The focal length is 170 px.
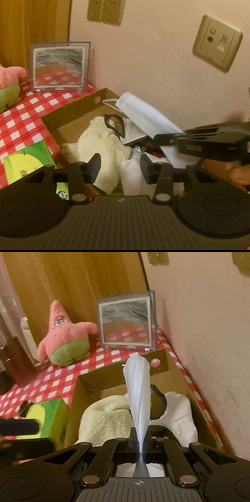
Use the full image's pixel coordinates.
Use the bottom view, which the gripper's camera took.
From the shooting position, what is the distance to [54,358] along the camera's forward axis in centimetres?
56.4

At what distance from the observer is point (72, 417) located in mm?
295

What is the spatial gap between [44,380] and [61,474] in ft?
1.928

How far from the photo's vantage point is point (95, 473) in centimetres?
6.2

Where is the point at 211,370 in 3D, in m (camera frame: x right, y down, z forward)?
(0.143, -0.013, 0.251)

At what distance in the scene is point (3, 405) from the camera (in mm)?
555

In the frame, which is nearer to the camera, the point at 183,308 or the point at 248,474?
the point at 248,474

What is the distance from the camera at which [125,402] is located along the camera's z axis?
27.2 cm

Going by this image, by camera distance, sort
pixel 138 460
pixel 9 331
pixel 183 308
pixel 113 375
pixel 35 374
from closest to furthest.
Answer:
pixel 138 460 → pixel 183 308 → pixel 113 375 → pixel 35 374 → pixel 9 331

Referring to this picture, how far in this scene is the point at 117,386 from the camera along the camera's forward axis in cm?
42.1

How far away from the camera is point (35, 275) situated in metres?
0.496

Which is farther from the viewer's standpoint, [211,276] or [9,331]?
[9,331]

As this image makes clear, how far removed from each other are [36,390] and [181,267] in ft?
1.882

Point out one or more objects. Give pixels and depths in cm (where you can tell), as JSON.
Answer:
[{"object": "green tissue box", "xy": [49, 416], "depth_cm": 28.8}, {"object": "cream towel", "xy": [104, 418], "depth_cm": 24.5}, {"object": "pink star plush", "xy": [64, 339], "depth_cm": 53.2}, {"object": "brown cardboard box", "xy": [175, 381]}, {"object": "light blue face mask", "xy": [138, 390]}]

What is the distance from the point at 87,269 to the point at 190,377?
0.531 m

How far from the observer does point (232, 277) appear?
0.382 ft

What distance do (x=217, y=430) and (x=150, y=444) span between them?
22.9 centimetres

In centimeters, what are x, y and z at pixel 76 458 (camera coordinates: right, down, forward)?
(-2.6, 4.1, 7.5)
